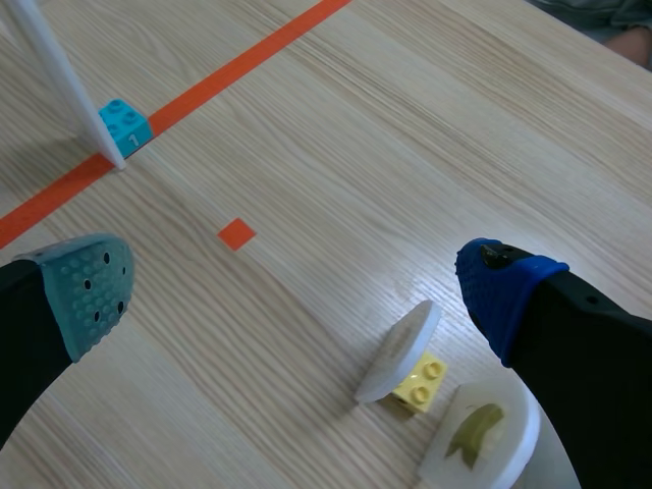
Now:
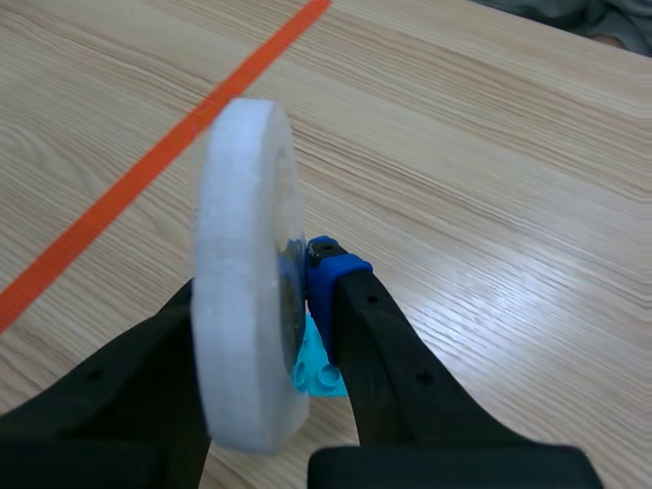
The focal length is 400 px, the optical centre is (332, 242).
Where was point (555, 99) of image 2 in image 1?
[553, 81]
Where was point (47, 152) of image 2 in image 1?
[157, 45]
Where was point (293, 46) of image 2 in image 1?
[359, 1]
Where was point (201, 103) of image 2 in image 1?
[277, 30]
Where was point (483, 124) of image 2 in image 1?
[491, 89]
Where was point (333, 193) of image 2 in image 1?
[368, 115]
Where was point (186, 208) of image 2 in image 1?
[259, 105]
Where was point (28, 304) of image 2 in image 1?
[140, 147]
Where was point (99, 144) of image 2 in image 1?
[197, 46]
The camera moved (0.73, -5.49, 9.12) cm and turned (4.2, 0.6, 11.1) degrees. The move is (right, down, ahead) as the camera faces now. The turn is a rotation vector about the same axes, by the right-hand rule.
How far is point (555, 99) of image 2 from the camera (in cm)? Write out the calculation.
In image 1: (553, 81)
Lens distortion: small
With the camera's turn undone = (553, 81) rotated by (-4.2, -0.6, -11.1) degrees = (510, 77)
Disparity in x = 510 - 555 = -45 px
Pixels from centre = 510 - 332 = 178 px
Depth = (focal length * move right - pixels from centre * move ahead) / disparity = (400 * 0.73 - 178 * 9.12) / (-45) = (292 - 1623.36) / (-45) = -1331.36 / (-45) = 29.6 cm
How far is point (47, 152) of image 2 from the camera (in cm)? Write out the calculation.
In image 1: (157, 45)
Lens distortion: small
With the camera's turn undone = (157, 45) rotated by (-4.2, -0.6, -11.1) degrees = (126, 115)
Disparity in x = 126 - 47 = 79 px
Pixels from centre = 126 - 332 = -206 px
Depth = (focal length * move right - pixels from centre * move ahead) / disparity = (400 * 0.73 - (-206) * 9.12) / 79 = (292 - (-1878.72)) / 79 = 2170.72 / 79 = 27.5 cm
